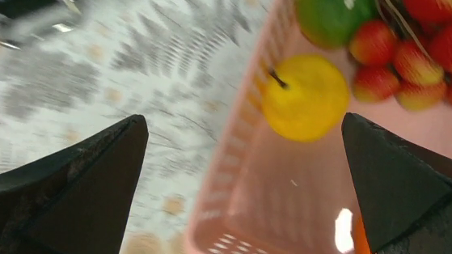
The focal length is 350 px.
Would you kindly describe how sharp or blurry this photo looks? The photo looks soft and blurry overall.
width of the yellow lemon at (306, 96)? About 7.3 cm.
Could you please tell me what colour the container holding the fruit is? The container is pink.
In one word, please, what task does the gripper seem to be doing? Picking
